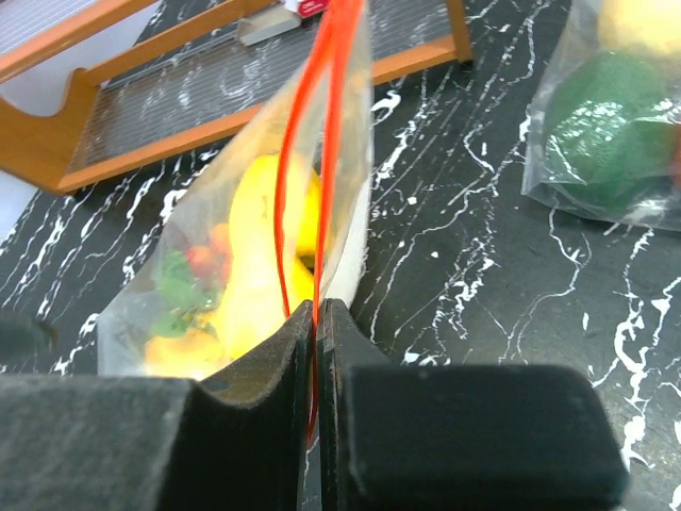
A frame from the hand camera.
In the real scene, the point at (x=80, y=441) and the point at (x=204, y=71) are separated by 21.0 in, point to point.
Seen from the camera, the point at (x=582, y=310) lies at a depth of 9.8 in.
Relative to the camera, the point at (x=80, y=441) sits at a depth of 1.2 in.
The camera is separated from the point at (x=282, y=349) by 3.7 in.
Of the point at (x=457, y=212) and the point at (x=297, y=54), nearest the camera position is the point at (x=457, y=212).
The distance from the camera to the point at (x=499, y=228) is 11.2 in.
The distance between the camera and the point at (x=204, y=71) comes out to 19.2 in.
